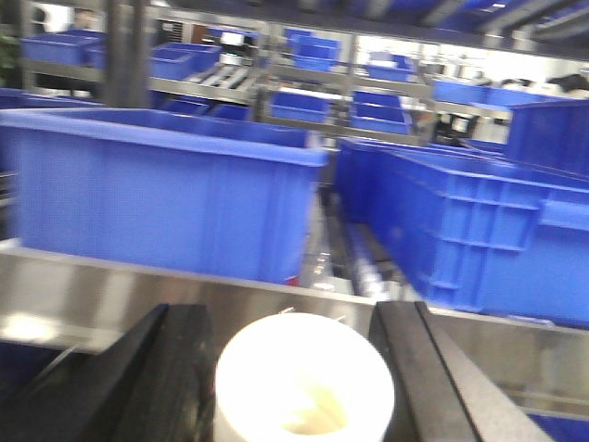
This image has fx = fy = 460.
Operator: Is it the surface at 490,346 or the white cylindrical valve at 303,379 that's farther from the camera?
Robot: surface at 490,346
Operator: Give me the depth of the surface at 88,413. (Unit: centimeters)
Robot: 7.0
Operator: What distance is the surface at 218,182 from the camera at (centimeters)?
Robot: 48.4
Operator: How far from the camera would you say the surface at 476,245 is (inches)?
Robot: 21.0
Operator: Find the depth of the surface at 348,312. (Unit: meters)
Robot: 0.480
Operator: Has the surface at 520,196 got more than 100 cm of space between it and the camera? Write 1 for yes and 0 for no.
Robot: 0
